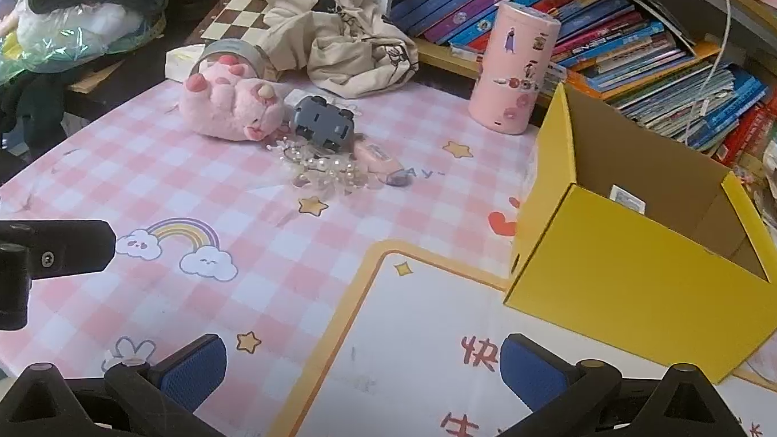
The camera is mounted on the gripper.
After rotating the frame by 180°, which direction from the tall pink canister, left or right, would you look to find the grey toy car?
right

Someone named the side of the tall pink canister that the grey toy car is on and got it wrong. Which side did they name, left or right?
right

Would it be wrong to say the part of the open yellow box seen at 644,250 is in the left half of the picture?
yes

